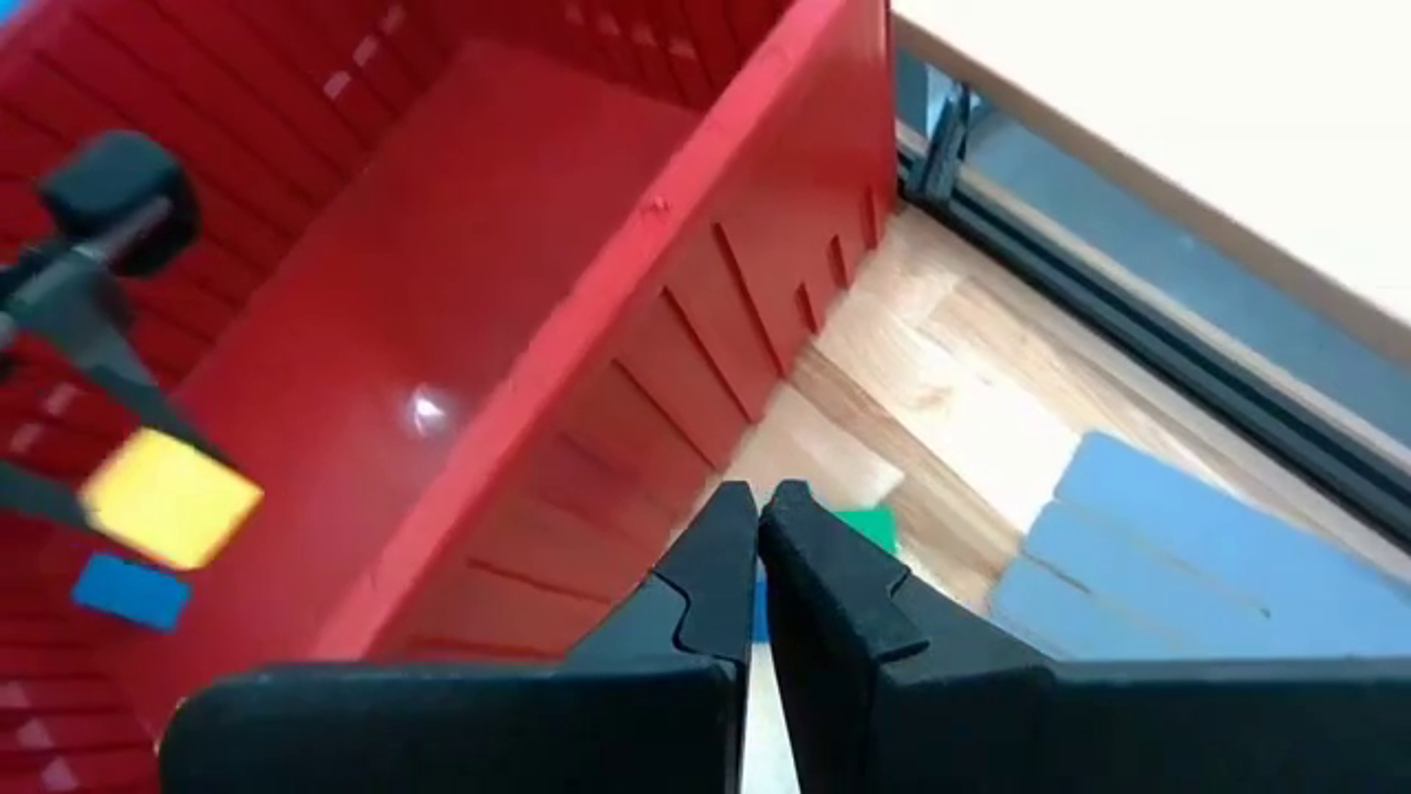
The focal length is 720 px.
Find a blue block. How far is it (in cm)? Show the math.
Pixel: (128, 589)
Endpoints: (123, 618), (140, 566)
Apparent size = √((140 - 123)² + (618 - 566)²) = 55 px
Real size ≈ 3.4 cm
Distance = focal length × real size / apparent size = 720 × 3.4 / 55 = 44.5 cm
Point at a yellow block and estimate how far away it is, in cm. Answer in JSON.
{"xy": [170, 497], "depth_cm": 25.9}
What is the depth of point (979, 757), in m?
0.041
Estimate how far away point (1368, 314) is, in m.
0.316
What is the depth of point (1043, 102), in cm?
39.3
